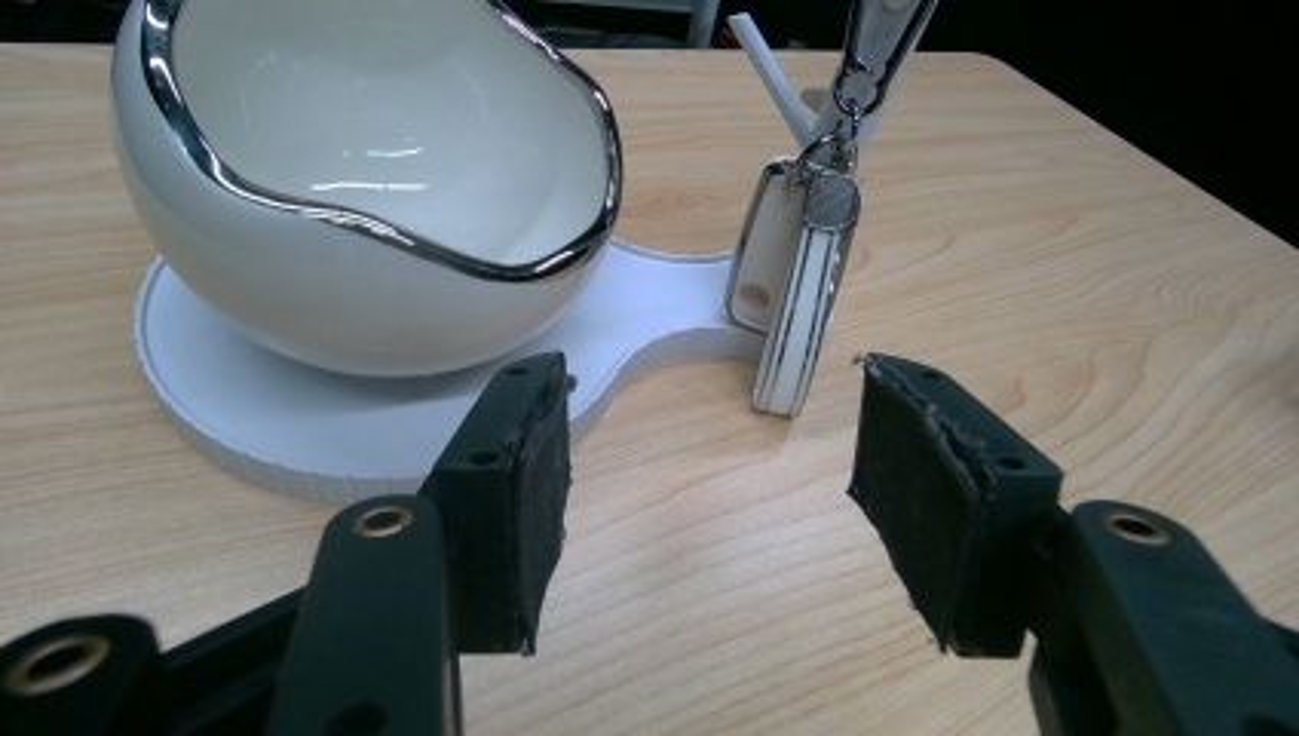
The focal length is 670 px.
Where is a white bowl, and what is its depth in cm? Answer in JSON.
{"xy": [372, 154], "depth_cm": 23.3}
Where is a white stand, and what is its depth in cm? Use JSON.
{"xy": [332, 437], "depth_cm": 19.9}
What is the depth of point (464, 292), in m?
0.17
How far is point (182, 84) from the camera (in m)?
0.15
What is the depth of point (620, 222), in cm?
32.3
